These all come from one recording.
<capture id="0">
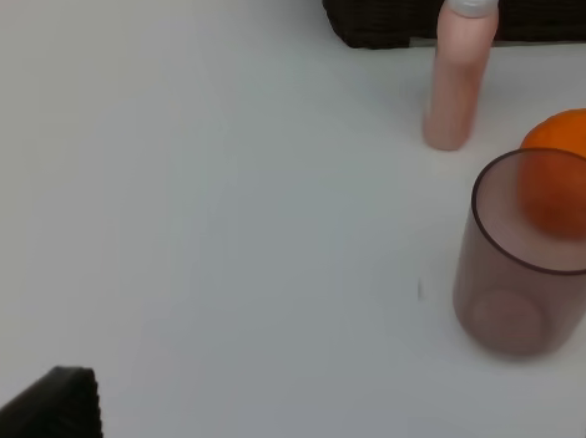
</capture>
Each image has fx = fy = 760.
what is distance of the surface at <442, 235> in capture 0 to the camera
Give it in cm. Around 44.7 cm.
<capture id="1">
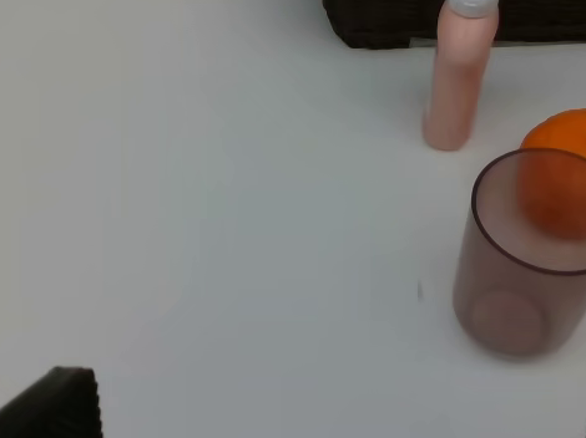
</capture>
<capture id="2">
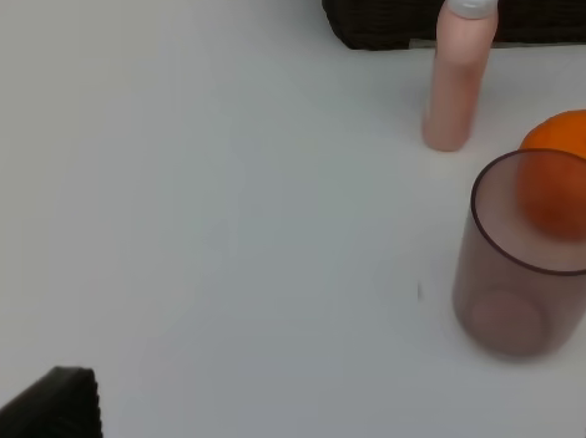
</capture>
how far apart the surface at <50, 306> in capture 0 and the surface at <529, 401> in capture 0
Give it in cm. Around 26.1 cm.
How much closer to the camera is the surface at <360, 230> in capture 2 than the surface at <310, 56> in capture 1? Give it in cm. 8.1 cm.
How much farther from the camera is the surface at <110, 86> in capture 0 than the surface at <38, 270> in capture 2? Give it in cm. 7.8 cm.
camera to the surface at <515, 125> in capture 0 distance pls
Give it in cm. Around 49.5 cm.
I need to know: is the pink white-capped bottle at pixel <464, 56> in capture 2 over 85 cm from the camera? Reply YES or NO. NO.
